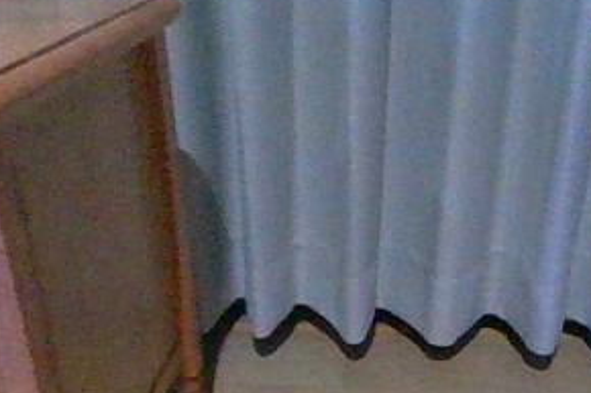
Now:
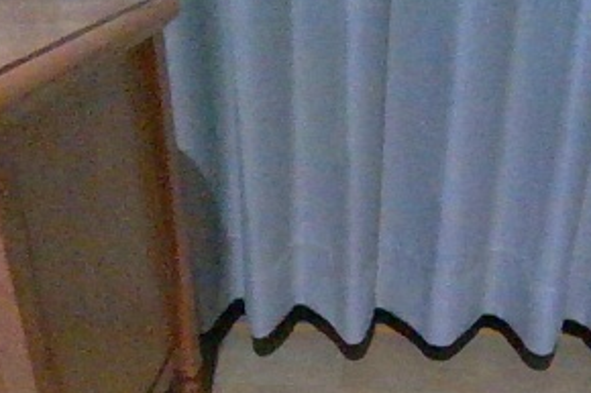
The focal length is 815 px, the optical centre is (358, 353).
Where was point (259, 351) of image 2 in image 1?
[260, 351]
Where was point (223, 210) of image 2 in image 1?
[224, 210]
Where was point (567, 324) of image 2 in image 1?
[568, 325]
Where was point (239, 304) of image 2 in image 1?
[240, 304]
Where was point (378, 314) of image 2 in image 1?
[378, 314]
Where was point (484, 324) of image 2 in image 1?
[484, 324]
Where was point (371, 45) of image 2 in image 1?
[373, 45]
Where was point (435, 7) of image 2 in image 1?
[436, 7]
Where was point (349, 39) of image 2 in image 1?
[350, 39]
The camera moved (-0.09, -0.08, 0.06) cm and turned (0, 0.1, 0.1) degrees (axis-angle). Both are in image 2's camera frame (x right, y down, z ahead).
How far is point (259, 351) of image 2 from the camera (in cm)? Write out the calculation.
Same point in image 1: (260, 351)
Lens distortion: small
Corrected for the turn = (260, 351) rotated by (0, -0.1, -0.1) degrees = (259, 351)
Parallax in x = 259 - 259 = 0 px, too small to triangulate
Depth ≈ 115.2 cm
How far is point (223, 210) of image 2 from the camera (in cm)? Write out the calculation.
Same point in image 1: (224, 210)
Lens distortion: small
Corrected for the turn = (224, 210) rotated by (0, -0.1, -0.1) degrees = (222, 210)
Parallax in x = 222 - 223 = -1 px, too small to triangulate
Depth ≈ 104.3 cm
